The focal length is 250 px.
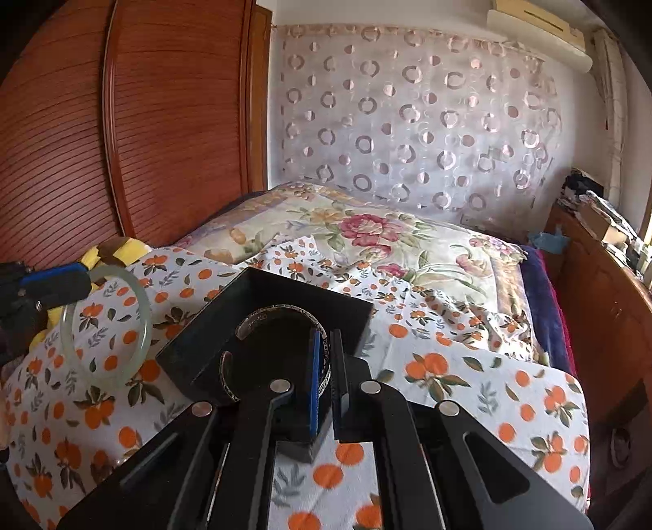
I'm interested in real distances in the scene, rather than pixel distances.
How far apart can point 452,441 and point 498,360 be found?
229 millimetres

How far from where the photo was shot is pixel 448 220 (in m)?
1.82

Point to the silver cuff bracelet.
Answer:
[281,322]

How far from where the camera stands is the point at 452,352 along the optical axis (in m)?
0.23

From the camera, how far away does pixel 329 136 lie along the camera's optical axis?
6.016 ft

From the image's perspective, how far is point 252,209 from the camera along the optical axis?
1048 millimetres

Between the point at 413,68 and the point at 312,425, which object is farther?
the point at 413,68

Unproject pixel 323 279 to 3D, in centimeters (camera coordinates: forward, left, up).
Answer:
(71.4, 0.4, -1.1)

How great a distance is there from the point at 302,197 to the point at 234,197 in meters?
0.36

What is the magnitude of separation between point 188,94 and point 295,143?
4.521ft

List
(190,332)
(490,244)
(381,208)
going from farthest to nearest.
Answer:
(381,208)
(490,244)
(190,332)

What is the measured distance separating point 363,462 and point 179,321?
0.24 metres

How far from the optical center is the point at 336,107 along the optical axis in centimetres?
167.0

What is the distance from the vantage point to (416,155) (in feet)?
5.45

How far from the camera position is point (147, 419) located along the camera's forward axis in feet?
0.49

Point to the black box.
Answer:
(265,293)

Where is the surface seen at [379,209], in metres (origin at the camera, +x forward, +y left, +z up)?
(1.236, -0.278, 0.336)

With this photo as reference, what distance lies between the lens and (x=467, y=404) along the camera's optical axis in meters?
0.18

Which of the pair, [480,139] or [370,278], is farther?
[480,139]
